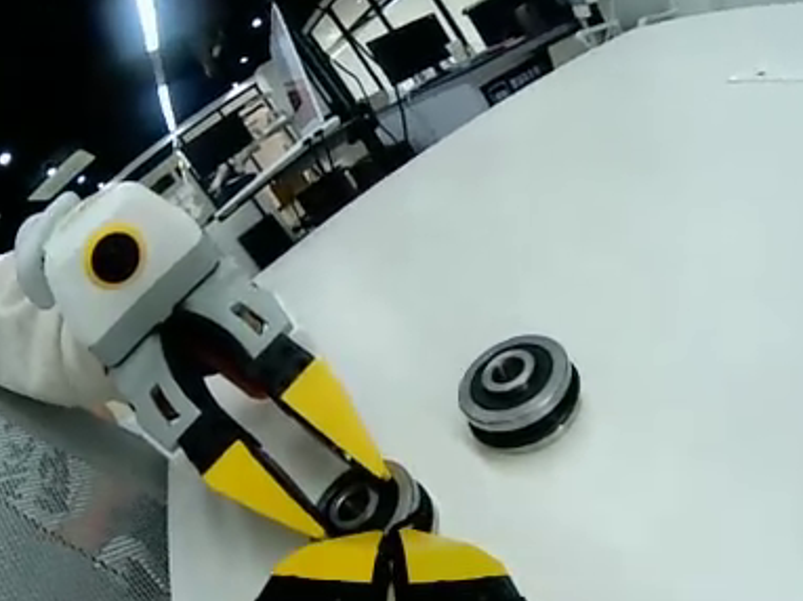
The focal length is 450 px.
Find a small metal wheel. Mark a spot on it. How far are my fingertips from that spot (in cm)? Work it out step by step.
Where the fingertips would meet: at (390, 525), depth ≈ 12.5 cm
Small metal wheel: at (522, 389), depth ≈ 13.8 cm
Ahead = object depth - fingertip depth = 13.8 - 12.5 = 1.3 cm
Right of the fingertips ≈ 4.3 cm
Down from the fingertips ≈ -4.0 cm
Total distance = √(ahead² + right² + down²) = √(1.3² + 4.3² + (-4.0)²) = 6.0 cm
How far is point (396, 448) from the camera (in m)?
0.180
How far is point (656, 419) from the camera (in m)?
0.118
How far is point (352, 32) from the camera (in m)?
4.799
